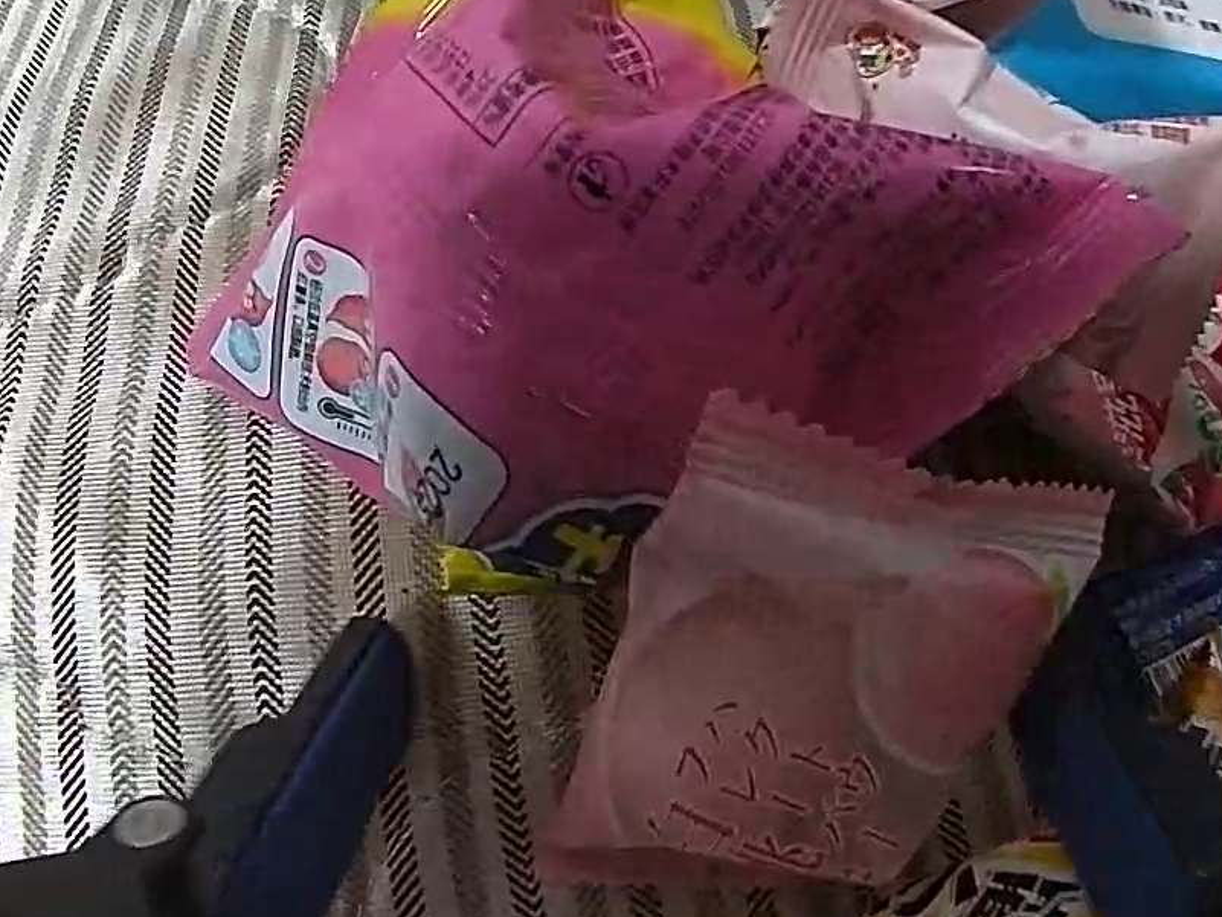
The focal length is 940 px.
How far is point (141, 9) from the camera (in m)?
0.17
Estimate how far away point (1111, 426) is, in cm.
13.7
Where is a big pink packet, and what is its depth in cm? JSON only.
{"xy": [540, 237], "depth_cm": 8.7}
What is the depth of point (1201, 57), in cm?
14.1
